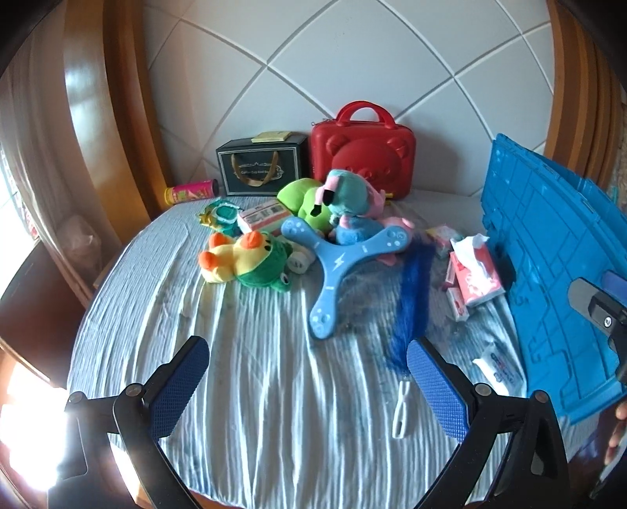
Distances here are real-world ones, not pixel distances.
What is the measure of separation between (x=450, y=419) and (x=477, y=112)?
36.24 inches

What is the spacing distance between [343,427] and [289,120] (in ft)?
2.718

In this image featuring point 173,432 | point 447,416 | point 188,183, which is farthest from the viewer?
point 188,183

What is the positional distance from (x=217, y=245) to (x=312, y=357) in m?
0.286

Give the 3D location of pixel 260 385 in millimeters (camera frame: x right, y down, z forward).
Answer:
(-75, 184, 339)

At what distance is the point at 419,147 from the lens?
69.4 cm

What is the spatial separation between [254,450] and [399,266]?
453mm

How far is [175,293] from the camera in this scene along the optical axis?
485mm

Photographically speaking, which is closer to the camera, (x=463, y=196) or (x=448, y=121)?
(x=448, y=121)

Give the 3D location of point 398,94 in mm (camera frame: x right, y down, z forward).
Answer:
(282, -543, 580)

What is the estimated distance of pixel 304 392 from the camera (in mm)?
328

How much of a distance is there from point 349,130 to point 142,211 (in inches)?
33.44

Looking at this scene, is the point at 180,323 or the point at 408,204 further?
the point at 408,204

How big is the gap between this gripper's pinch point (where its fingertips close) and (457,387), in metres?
0.083

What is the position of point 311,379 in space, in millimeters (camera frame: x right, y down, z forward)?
(3, 173, 343)

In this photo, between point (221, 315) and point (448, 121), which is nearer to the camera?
point (221, 315)

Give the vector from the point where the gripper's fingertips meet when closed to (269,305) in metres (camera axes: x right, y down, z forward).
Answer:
(-0.075, 0.039, 0.321)

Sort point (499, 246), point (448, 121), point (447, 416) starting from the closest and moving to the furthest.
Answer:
point (447, 416) < point (499, 246) < point (448, 121)

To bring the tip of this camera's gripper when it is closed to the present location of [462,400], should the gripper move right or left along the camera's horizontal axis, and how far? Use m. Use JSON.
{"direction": "right", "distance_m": 0.052}

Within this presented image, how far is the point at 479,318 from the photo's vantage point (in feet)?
1.280

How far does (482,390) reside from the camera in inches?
2.47

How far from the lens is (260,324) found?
424 mm

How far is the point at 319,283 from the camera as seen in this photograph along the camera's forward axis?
0.485 metres

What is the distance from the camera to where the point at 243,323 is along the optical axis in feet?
1.394

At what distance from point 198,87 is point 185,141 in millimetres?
231

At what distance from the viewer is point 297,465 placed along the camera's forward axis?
9.71 inches

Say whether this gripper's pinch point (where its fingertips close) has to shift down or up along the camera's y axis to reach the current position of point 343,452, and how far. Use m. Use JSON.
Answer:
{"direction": "down", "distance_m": 0.219}
